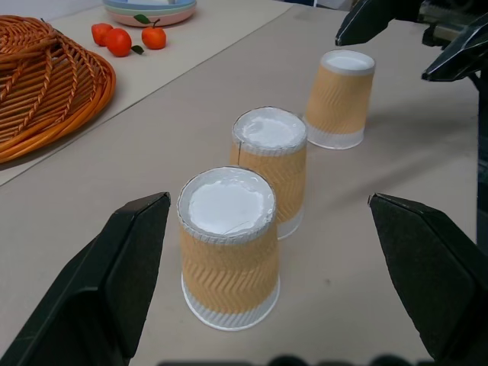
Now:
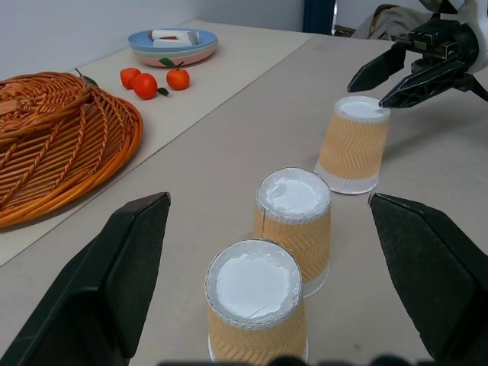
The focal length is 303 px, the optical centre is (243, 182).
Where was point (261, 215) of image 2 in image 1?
[236, 148]
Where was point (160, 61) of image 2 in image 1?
[135, 17]
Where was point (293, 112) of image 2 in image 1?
[272, 73]
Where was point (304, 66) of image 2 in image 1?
[284, 32]
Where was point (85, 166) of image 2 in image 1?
[51, 113]
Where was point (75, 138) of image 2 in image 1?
[41, 83]
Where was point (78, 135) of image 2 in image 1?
[44, 80]
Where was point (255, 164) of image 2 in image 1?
[232, 119]
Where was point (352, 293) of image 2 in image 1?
[325, 235]
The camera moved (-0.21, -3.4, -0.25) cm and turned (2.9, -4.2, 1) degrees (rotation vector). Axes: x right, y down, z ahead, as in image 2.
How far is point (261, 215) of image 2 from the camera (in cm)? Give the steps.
Match in image 1: (236, 148)
Lens distortion: small
Corrected for the turn = (236, 148) rotated by (-2.9, 4.2, -1) degrees = (258, 163)
Shift in y = 163 - 215 = -52 px
Pixels from centre = 163 - 182 = -19 px
Depth = (focal length * move down - pixels from centre * move ahead) / shift = (303 * (-3.4) - (-19) * (-0.25)) / (-52) = (-1030.2 - 4.75) / (-52) = -1034.95 / (-52) = 19.9 cm
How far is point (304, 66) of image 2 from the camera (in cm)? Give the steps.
Match in image 1: (284, 32)
Lens distortion: small
Corrected for the turn = (284, 32) rotated by (-2.9, 4.2, -1) degrees = (303, 48)
Shift in y = 48 - 66 = -18 px
Pixels from centre = 48 - 182 = -134 px
Depth = (focal length * move down - pixels from centre * move ahead) / shift = (303 * (-3.4) - (-134) * (-0.25)) / (-18) = (-1030.2 - 33.5) / (-18) = -1063.7 / (-18) = 59.1 cm
